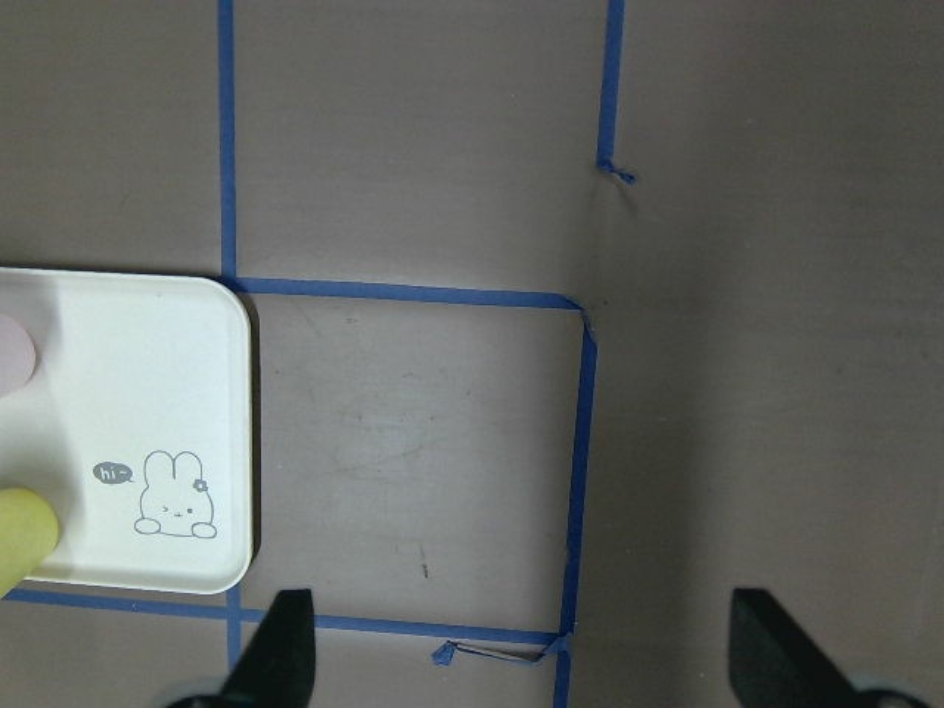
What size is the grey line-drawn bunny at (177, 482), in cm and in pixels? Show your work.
Real size ≈ 6.0 cm
Opposite edges: (175, 534), (179, 453)
Apparent size = √((179 − 175)² + (534 − 453)²) = 81 px
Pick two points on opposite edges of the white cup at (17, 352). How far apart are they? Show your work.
Real size ≈ 4.3 cm
Opposite edges: (17, 323), (17, 388)
Apparent size = 388 − 323 = 65 px
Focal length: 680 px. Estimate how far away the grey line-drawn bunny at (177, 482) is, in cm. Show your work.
Distance = focal length × real size ÷ apparent size = 680 × 6.0 ÷ 81 = 50.4 cm
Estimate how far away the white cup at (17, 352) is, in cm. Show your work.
Distance = focal length × real size ÷ apparent size = 680 × 4.3 ÷ 65 = 45.0 cm
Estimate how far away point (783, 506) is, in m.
0.460
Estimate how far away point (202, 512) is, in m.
0.484
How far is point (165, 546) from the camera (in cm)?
49.1
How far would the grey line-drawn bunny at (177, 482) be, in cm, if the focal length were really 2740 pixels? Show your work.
Distance = focal length × real size ÷ apparent size = 2740 × 6.0 ÷ 81 = 203.0 cm
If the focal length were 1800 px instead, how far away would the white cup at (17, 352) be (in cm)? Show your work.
Distance = focal length × real size ÷ apparent size = 1800 × 4.3 ÷ 65 = 119.1 cm
